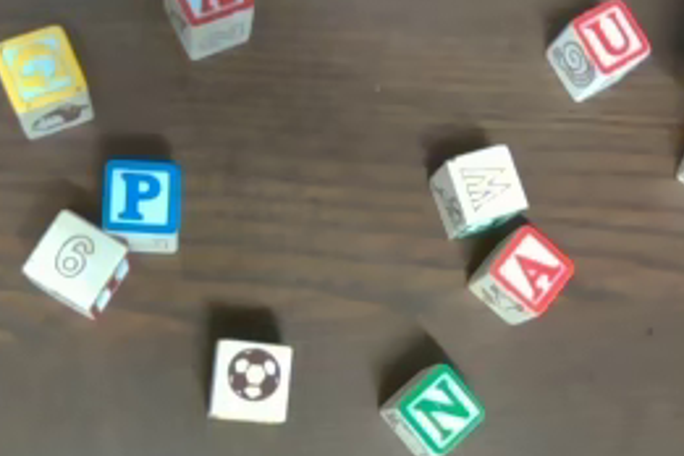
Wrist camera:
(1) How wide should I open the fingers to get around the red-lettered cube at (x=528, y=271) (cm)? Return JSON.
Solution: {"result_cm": 3.9}
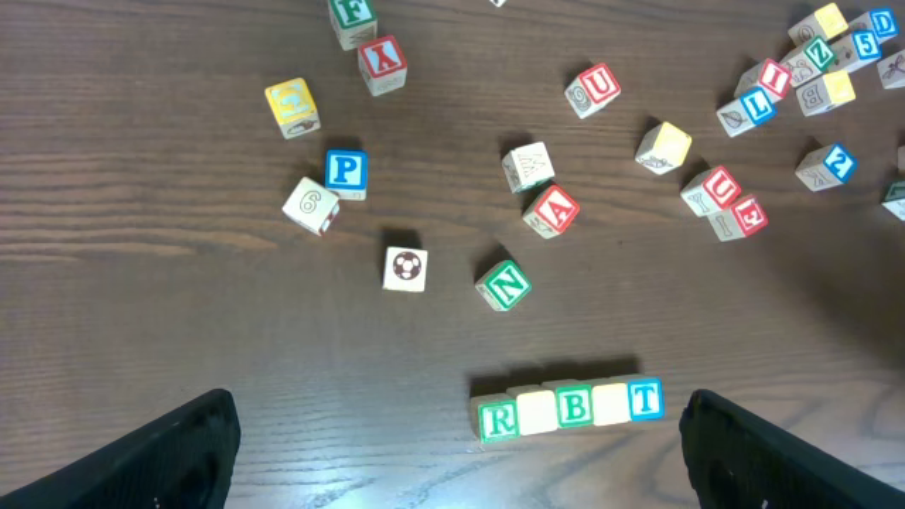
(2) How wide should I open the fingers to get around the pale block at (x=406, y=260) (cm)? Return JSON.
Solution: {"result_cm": 3.0}
